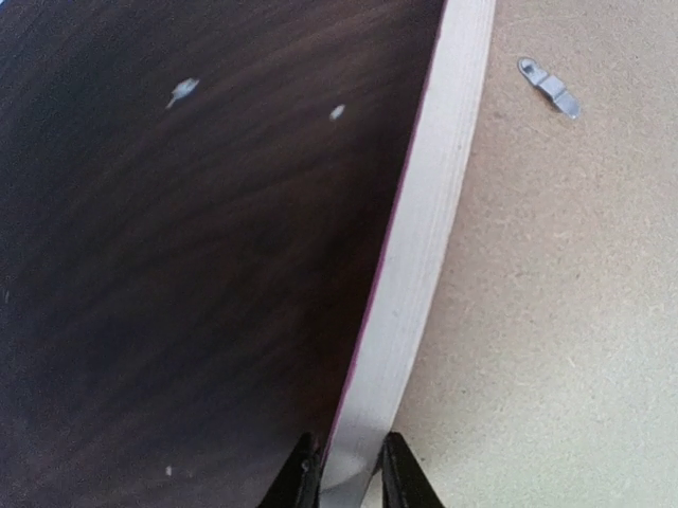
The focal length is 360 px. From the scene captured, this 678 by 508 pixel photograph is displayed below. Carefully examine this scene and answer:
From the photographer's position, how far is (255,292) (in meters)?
0.106

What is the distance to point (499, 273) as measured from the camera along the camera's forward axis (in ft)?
0.326

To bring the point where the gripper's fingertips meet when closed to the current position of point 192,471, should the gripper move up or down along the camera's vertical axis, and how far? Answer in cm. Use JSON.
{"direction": "down", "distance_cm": 2.5}

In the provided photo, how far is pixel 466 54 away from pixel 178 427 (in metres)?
0.151

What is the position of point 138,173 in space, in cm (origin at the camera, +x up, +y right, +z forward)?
(3.2, -7.3, 10.6)

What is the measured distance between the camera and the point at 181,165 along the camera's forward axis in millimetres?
105

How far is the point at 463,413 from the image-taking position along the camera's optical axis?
98 mm

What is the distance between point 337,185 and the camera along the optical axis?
10.3 centimetres

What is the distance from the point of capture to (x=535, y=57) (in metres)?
0.095

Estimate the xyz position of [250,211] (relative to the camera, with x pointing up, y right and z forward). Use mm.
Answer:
(16, -30, 105)

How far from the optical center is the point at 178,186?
0.106 meters

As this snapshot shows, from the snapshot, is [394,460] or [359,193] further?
[359,193]

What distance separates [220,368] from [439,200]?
0.084m

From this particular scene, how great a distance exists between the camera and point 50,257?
0.361ft

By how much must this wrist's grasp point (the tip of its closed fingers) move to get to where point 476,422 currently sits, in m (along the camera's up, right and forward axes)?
(0.004, 0.038, 0.004)

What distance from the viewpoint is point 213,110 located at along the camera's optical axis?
0.341 ft

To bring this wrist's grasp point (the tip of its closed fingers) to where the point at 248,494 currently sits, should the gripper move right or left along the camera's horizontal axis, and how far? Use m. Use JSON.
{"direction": "left", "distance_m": 0.038}

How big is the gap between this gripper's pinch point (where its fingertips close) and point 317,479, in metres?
0.016

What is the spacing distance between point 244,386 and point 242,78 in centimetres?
10.1

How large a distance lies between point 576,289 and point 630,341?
0.111ft

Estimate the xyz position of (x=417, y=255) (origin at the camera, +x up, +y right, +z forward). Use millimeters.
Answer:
(2, 17, 85)

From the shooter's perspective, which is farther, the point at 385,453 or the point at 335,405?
the point at 335,405

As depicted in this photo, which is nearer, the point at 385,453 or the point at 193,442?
the point at 385,453

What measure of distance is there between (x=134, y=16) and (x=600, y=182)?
0.619 feet

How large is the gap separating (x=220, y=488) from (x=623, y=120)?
20.0 centimetres
